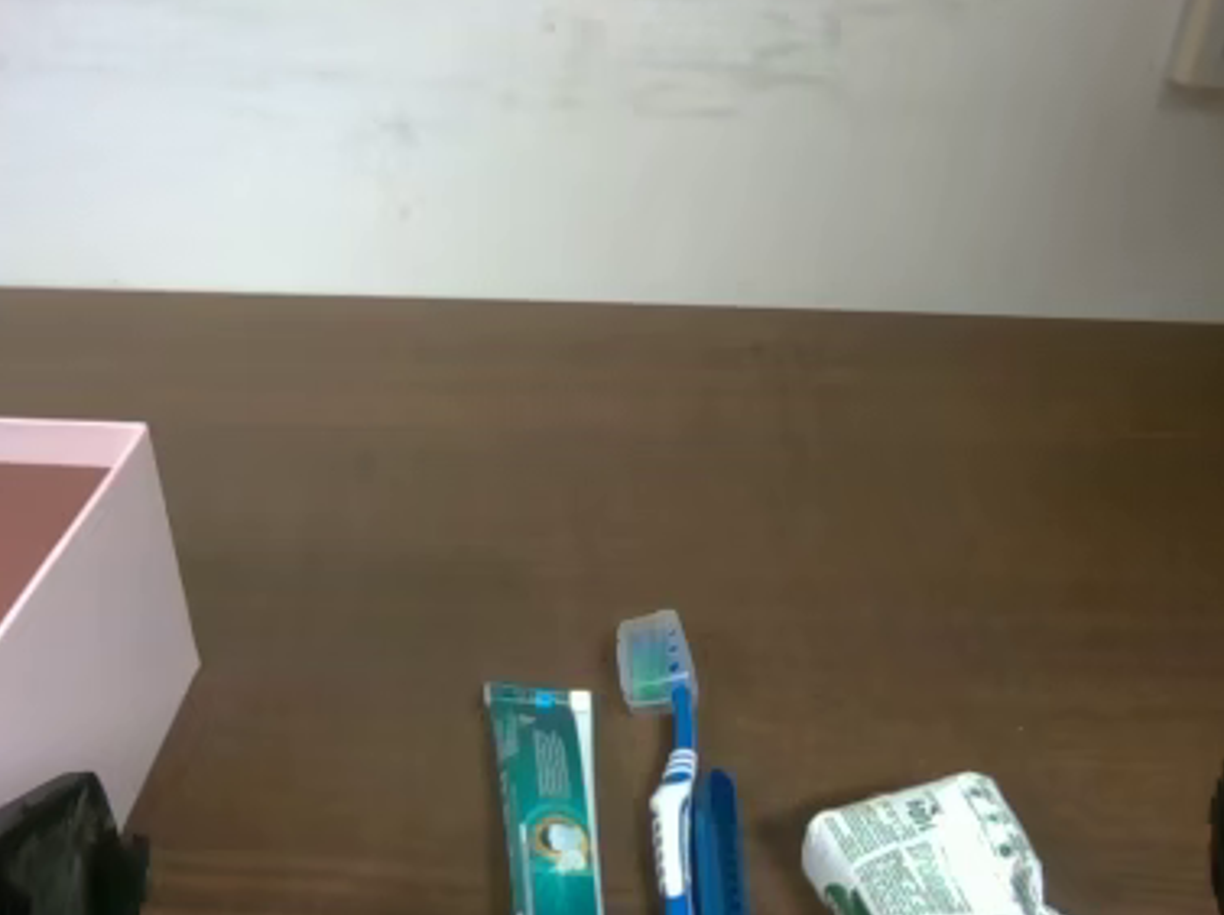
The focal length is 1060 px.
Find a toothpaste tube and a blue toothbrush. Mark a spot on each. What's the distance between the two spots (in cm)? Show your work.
Toothpaste tube: at (547, 858), depth ≈ 26.7 cm
Blue toothbrush: at (670, 806), depth ≈ 29.2 cm
Offset in the image plane ≈ 3.3 cm
Depth offset = 29.2 - 26.7 = 2.5 cm
Total distance = √(offset in the image plane² + depth offset²) = √(3.3² + 2.5²) = 4.1 cm
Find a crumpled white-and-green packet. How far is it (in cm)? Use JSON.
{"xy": [959, 900], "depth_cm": 25.1}
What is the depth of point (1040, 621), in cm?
38.8
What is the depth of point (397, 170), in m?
0.582
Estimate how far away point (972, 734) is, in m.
0.337
